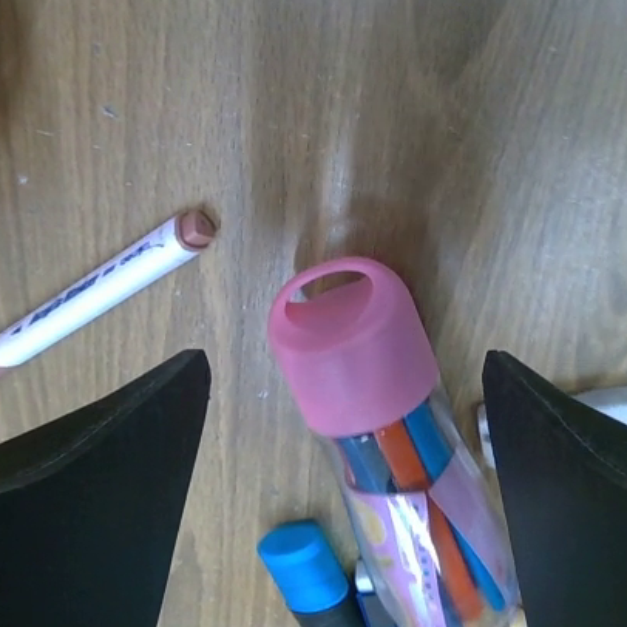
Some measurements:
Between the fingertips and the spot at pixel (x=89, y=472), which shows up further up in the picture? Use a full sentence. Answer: In the picture, the fingertips appear further up.
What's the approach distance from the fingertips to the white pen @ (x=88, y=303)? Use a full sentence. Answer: Counting only the direction the gripper points, the white pen @ (x=88, y=303) is ahead of the jaw tips by 0.038 m.
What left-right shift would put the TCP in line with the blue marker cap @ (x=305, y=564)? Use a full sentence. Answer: Compared with the fingertips, the blue marker cap @ (x=305, y=564) sits off to the side by 0.018 m to the left.
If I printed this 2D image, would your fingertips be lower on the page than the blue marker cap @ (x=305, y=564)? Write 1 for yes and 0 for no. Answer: 0.
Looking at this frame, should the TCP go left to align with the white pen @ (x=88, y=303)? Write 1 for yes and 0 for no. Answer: 1
